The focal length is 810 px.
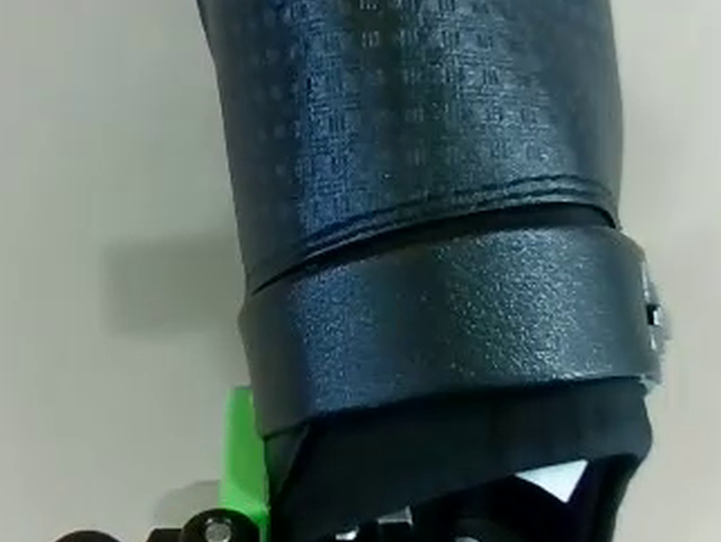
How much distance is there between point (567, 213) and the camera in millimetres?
107

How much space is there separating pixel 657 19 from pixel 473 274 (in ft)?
0.547

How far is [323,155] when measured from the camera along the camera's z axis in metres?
0.107

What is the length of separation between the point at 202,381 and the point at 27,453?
0.066 metres

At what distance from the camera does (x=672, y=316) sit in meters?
0.265

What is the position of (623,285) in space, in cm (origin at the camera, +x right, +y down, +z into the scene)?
(3.6, 0.2, 10.8)

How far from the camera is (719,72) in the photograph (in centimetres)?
23.8

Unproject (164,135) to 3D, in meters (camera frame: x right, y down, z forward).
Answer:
(-0.055, -0.038, 0.221)

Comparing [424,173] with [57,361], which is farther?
[57,361]

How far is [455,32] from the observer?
0.103m

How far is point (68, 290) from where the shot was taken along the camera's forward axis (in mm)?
232

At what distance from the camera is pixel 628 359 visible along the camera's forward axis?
0.107 m

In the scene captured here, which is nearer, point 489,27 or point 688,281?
point 489,27

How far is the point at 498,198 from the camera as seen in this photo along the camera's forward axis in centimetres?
10.4

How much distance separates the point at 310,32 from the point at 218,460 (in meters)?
0.185

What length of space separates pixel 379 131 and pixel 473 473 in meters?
0.046

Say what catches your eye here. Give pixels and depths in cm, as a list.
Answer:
- glossy black shoe [417, 59]: 10.3 cm
